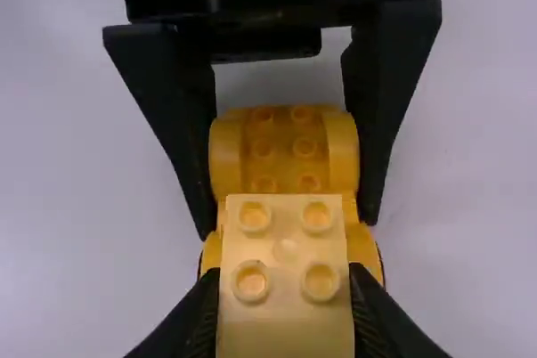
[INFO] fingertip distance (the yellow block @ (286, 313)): 11 millimetres
